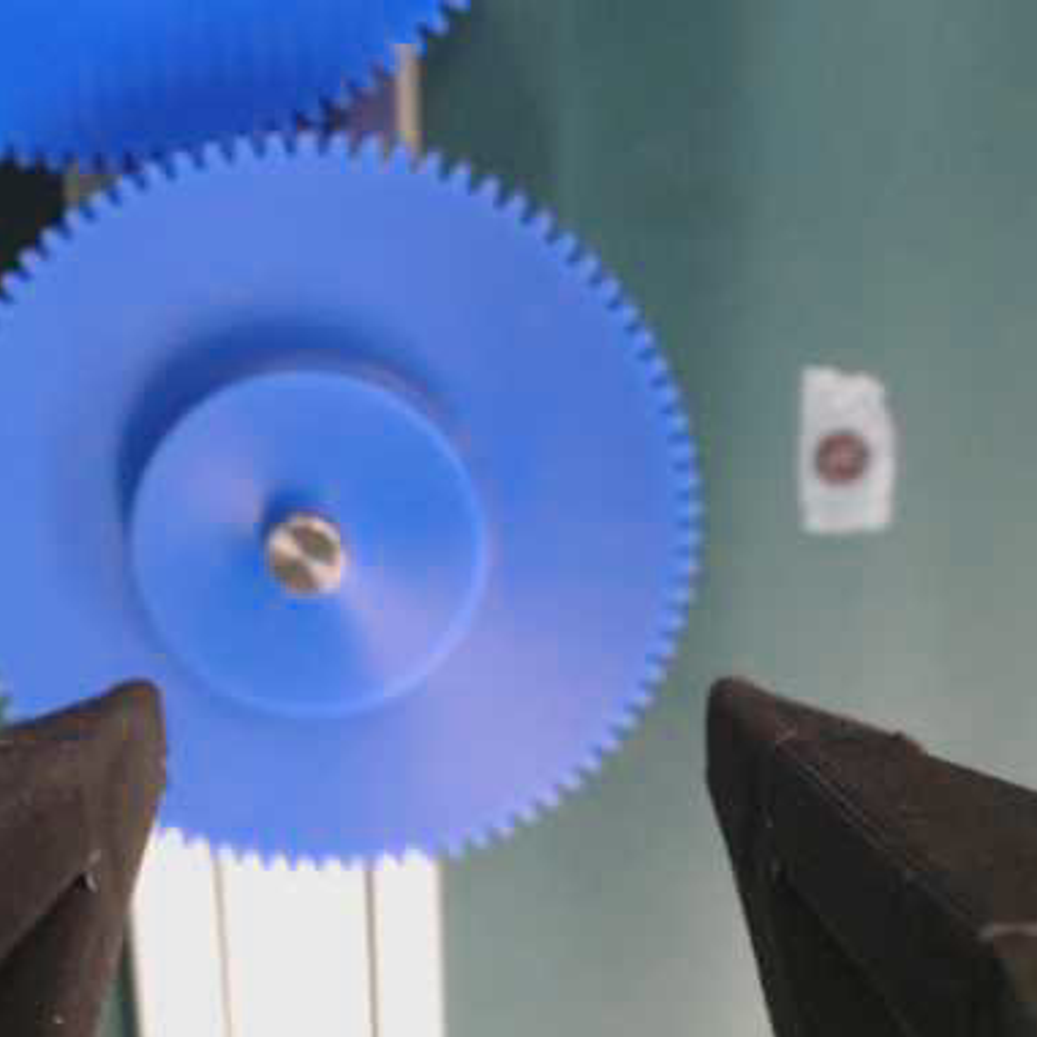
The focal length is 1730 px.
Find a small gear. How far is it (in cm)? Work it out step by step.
Location: (317, 450)
Edges: (9, 279), (639, 713)
Span in the image = √((639 − 9)² + (713 − 279)²) = 765 px
True span ≈ 12.6 cm
Distance = focal length × true span / span in the image = 1730 × 12.6 / 765 = 28.5 cm
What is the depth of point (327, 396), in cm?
27.0
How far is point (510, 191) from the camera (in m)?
0.339
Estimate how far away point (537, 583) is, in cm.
28.9
